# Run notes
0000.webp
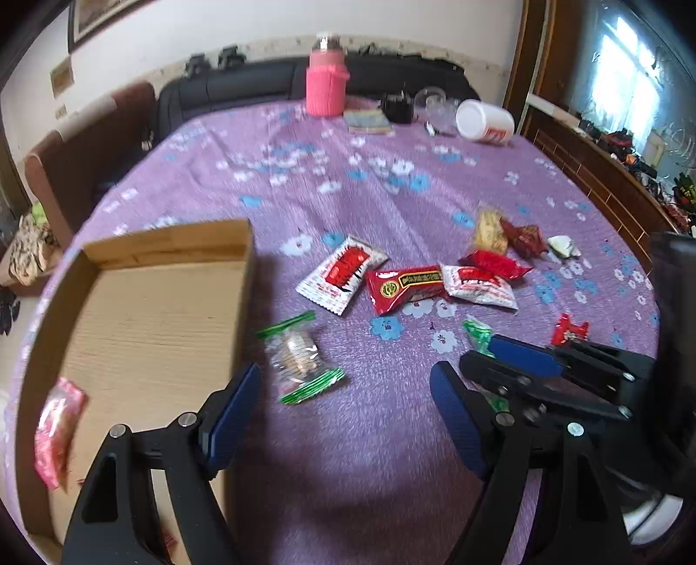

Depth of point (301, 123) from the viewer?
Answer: 0.421 metres.
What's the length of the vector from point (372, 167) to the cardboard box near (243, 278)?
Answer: 0.235 metres.
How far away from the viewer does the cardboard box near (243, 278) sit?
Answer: 0.155 metres.
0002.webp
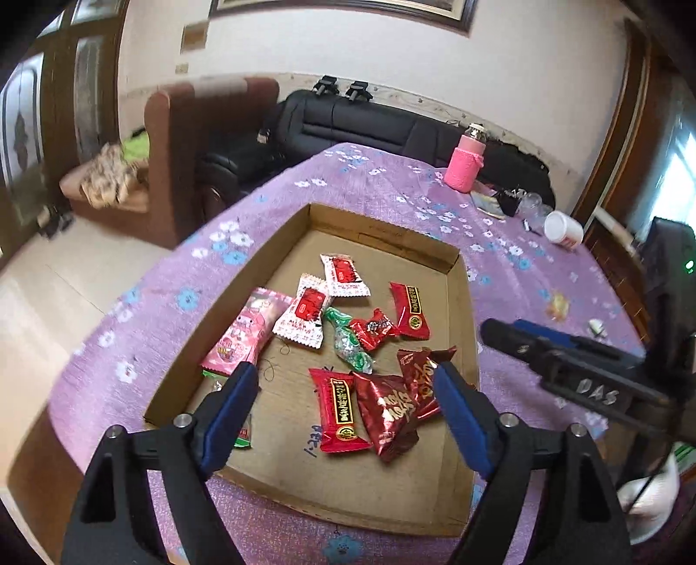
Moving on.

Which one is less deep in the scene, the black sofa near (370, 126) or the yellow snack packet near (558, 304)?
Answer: The yellow snack packet.
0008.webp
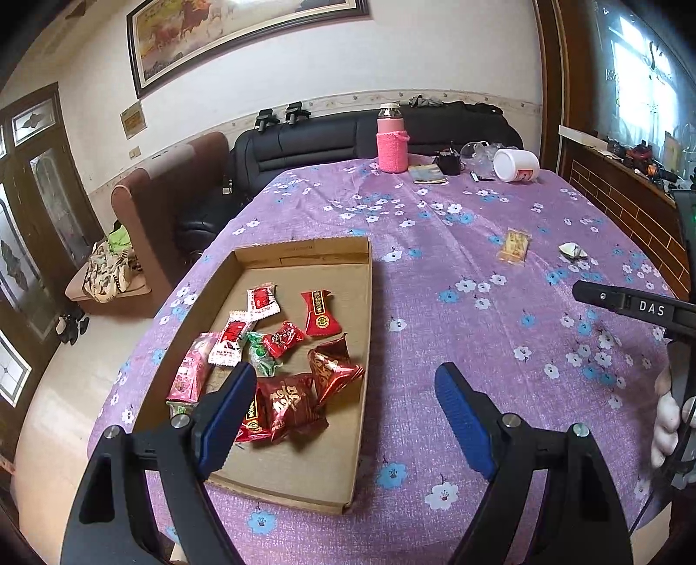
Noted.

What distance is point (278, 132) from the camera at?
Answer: 1.411 metres.
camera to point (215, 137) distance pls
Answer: 1.486 metres.
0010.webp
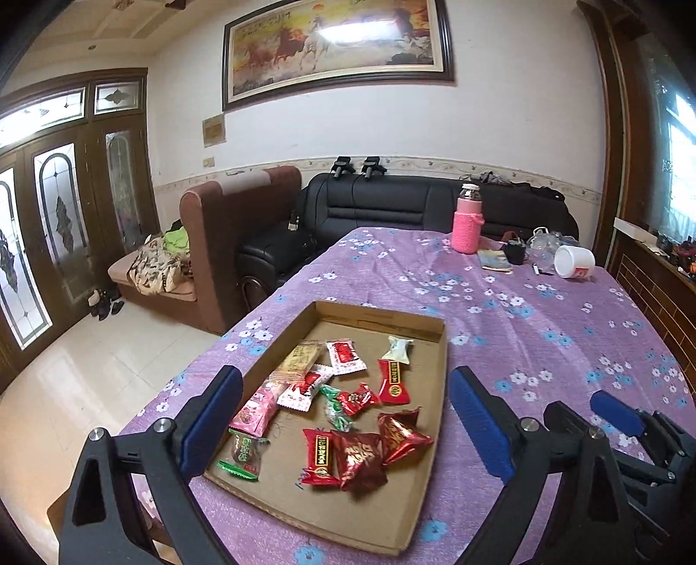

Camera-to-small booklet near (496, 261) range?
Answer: 0.608 metres.
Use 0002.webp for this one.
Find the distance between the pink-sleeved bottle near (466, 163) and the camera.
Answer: 0.562 metres.
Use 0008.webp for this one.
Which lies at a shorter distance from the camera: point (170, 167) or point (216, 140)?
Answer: Point (170, 167).
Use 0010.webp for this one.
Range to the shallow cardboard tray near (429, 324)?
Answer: 0.370 metres.
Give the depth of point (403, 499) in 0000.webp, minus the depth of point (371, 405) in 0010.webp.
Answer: -0.168 metres.
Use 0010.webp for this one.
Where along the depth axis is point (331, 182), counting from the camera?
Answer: 1.684 metres.
